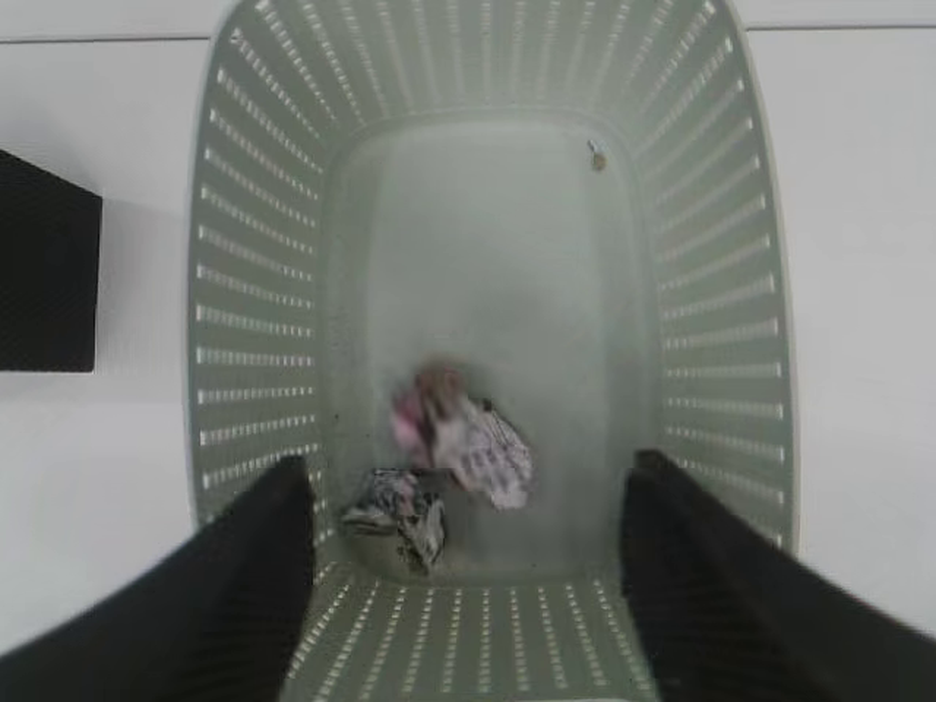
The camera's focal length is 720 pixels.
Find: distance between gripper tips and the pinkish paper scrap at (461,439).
around 14.5 cm

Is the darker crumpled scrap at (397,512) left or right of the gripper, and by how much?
left: 2.2 cm

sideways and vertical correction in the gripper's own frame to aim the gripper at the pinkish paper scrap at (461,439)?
right: 0.1 cm / down: 7.5 cm

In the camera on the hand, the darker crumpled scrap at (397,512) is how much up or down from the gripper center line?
down: 9.4 cm

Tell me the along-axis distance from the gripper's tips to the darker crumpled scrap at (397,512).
around 10.6 cm

